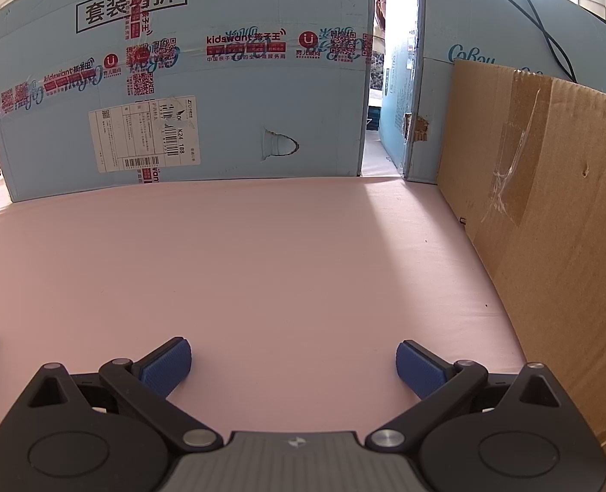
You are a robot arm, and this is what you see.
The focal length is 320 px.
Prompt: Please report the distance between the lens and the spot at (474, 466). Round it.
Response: 4 centimetres.

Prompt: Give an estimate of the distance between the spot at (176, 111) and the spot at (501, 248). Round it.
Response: 31 centimetres.

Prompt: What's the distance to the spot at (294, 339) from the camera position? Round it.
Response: 16 centimetres.

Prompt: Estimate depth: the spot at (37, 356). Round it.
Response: 14 centimetres.

